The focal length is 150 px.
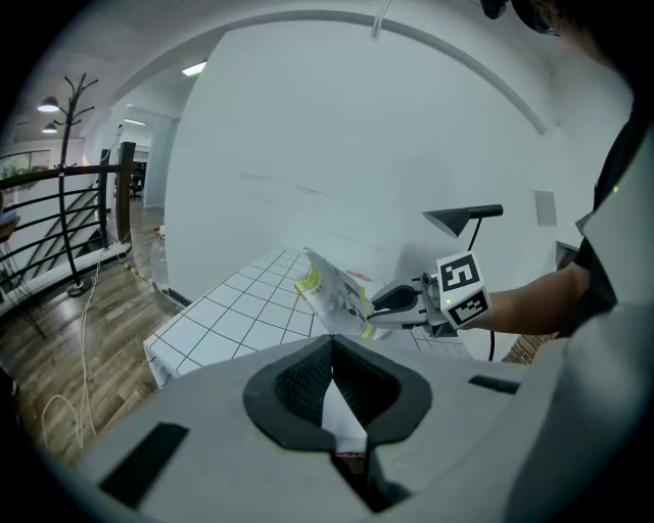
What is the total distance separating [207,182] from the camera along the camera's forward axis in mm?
672

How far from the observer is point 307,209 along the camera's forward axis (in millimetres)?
671

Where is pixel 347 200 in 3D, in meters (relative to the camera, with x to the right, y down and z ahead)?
(0.086, -0.257, 0.645)

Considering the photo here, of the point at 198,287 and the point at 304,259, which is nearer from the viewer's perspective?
the point at 304,259

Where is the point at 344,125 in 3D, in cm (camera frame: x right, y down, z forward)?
(7.2, -58.2, 54.1)

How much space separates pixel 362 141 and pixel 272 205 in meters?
0.495

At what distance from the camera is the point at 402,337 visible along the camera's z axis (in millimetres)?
387

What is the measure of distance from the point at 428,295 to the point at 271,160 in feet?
2.541

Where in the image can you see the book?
(331,292)

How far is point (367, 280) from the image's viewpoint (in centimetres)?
69.3

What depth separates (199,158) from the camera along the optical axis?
0.633 m

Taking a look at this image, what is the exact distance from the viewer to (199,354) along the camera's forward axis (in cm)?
18.5

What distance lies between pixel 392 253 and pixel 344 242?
235 mm

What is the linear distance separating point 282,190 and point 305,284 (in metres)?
0.457

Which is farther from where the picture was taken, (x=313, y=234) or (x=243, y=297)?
(x=313, y=234)

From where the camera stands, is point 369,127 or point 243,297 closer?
point 243,297

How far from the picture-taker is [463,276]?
6.57 inches

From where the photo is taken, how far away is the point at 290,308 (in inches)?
14.60
